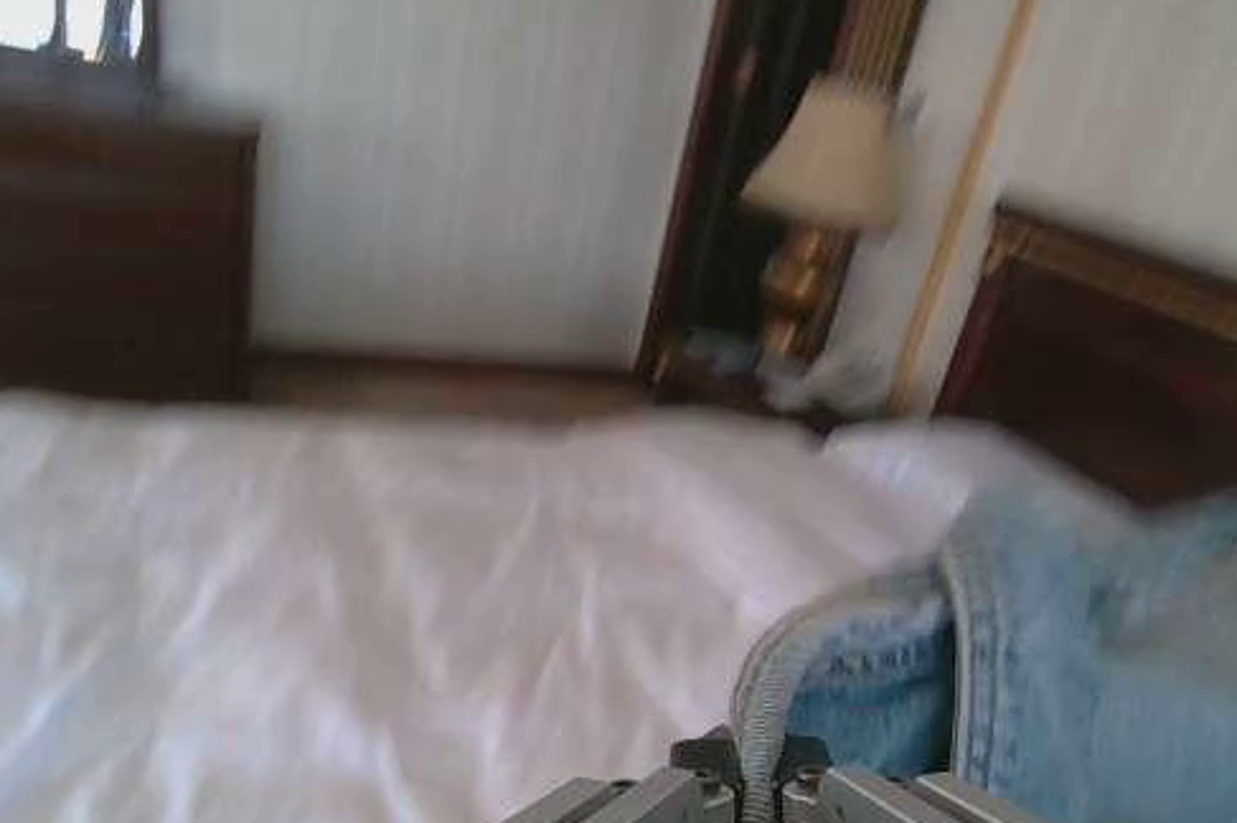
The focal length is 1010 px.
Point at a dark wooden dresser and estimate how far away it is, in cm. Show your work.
Position in the image: (59, 227)
Endpoints: (49, 386), (65, 85)
Apparent span = sqrt((65 - 49)^2 + (386 - 85)^2) = 301 px
Real span: about 82.1 cm
Depth = focal length * real span / apparent span = 1010 * 82.1 / 301 = 275.5 cm
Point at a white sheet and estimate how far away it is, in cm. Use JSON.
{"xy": [207, 659], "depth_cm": 109.8}
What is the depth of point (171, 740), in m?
0.98
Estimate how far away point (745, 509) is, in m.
1.72
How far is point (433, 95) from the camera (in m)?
3.47
